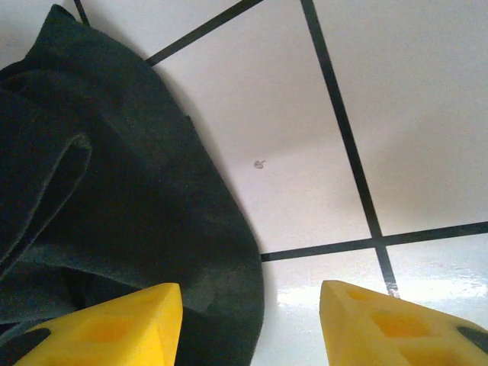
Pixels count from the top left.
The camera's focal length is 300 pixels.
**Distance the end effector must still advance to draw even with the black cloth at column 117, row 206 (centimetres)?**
About 5.2 centimetres.

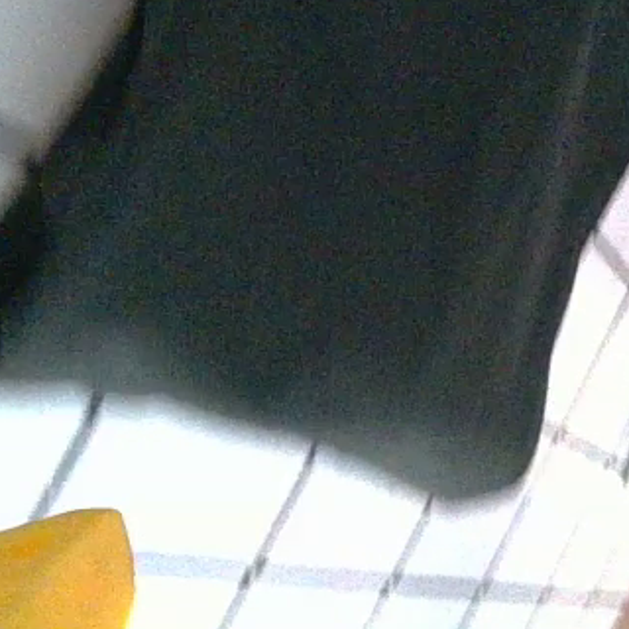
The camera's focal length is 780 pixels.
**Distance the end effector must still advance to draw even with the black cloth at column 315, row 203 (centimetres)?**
About 12.9 centimetres.

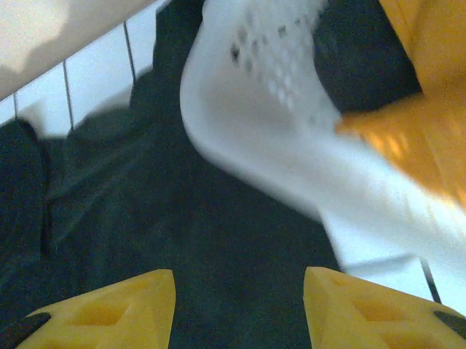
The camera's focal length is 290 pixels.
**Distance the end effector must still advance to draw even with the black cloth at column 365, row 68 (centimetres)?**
About 11.1 centimetres.

